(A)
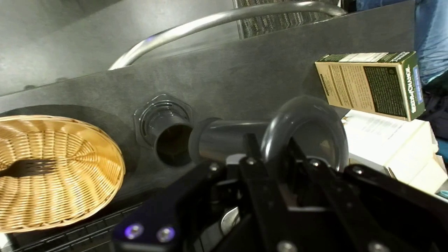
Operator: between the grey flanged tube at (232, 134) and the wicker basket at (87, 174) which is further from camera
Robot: The wicker basket.
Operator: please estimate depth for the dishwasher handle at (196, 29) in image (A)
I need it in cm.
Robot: It's about 50.5 cm away.
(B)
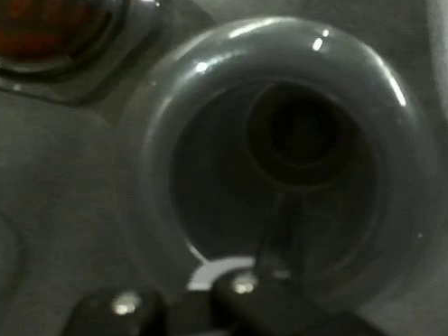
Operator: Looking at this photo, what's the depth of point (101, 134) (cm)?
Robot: The camera is 31.0 cm from point (101, 134).
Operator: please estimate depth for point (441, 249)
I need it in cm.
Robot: Roughly 29.1 cm.
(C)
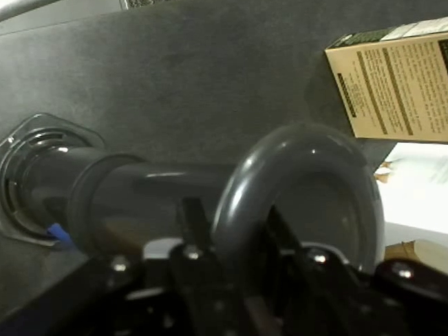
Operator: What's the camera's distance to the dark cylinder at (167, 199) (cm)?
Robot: That's 20.1 cm.
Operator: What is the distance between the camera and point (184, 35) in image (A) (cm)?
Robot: The depth is 49.5 cm.
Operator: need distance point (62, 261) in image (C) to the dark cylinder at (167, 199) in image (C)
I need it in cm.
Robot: My estimate is 21.2 cm.
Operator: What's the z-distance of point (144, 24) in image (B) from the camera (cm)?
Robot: Estimated at 29.1 cm.
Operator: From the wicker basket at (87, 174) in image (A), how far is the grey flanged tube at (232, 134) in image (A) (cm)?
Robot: Best guess: 29.6 cm.
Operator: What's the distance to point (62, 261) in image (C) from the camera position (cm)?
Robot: That's 37.8 cm.
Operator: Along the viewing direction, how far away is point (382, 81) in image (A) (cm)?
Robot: Close to 40.5 cm.
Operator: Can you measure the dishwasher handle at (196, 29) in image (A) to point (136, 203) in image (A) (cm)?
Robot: Straight line: 34.0 cm.
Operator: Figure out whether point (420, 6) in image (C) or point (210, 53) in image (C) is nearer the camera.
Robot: Point (210, 53) in image (C) is in front.
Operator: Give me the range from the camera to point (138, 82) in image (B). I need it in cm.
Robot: Looks like 30.3 cm.
